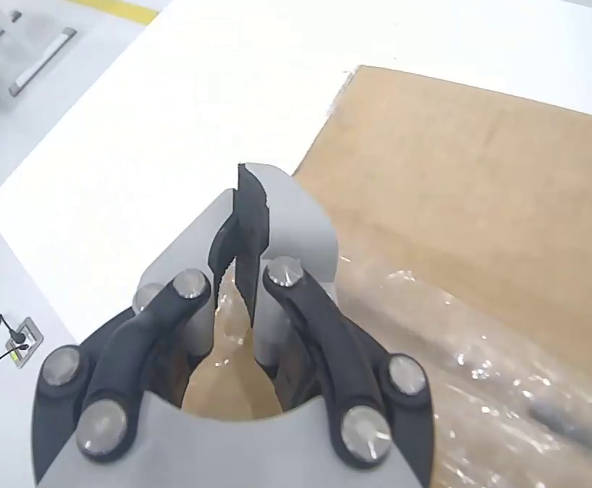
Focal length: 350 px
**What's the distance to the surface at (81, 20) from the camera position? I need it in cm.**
152.1 centimetres

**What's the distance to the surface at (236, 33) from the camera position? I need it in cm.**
44.2 centimetres

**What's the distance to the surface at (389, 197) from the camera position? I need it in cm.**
16.1 centimetres

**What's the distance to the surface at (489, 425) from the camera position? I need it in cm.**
13.0 centimetres

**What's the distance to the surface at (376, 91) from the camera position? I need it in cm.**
17.8 centimetres

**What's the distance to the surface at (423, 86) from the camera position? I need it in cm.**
17.3 centimetres

